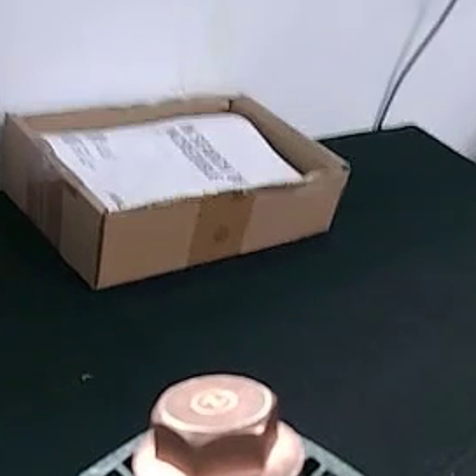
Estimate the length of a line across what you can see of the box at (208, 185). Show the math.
Physical size ≈ 23.0 cm
Edge pixels: (18, 205), (347, 172)
Size in pixels = √((347 - 18)² + (205 - 172)²) = 331 px
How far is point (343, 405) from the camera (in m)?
0.465
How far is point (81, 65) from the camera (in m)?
0.515
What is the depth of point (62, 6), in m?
0.482
